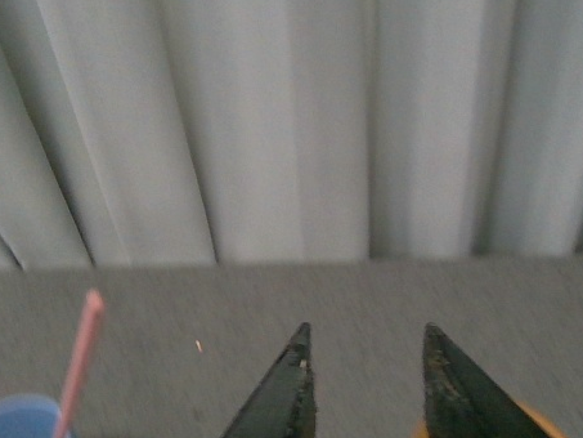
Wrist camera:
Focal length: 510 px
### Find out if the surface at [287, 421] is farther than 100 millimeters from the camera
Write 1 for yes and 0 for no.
0

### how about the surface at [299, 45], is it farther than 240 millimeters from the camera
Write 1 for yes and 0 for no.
1

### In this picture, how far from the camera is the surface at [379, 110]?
492 millimeters

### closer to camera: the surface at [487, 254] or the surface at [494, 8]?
the surface at [494, 8]

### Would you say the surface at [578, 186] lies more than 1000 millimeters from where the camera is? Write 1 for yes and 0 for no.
0

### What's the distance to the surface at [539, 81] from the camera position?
467 millimeters

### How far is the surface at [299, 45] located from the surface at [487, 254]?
332 millimeters

